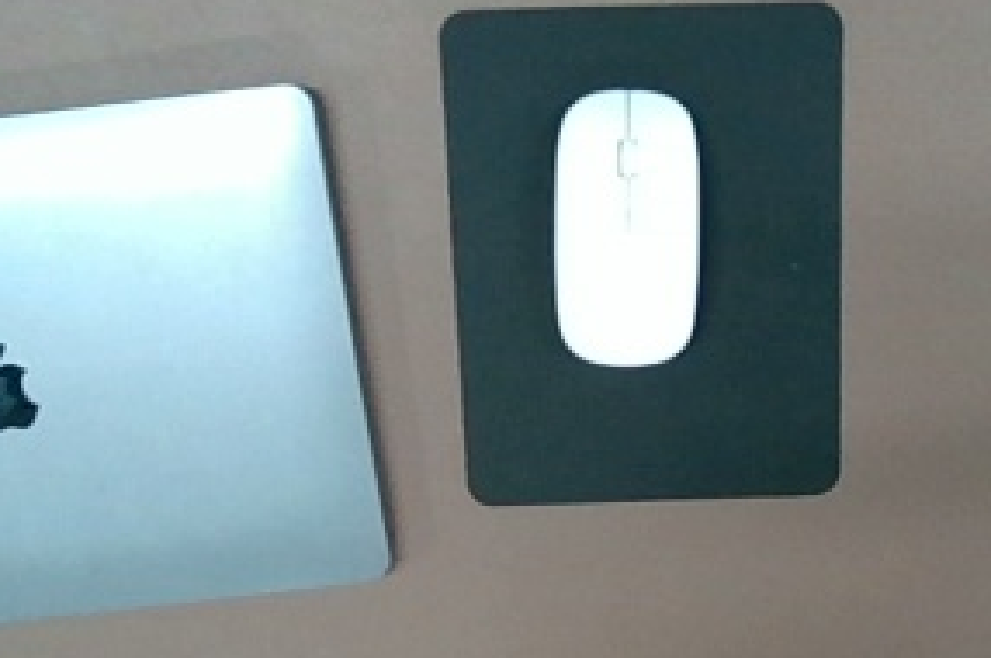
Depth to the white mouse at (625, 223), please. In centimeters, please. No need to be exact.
around 54 centimeters
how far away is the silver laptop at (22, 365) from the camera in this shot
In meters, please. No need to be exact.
around 0.56 meters
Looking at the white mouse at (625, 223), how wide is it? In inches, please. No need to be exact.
around 2 inches
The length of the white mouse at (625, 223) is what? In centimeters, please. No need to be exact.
around 11 centimeters
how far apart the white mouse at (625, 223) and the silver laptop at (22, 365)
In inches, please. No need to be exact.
around 10 inches
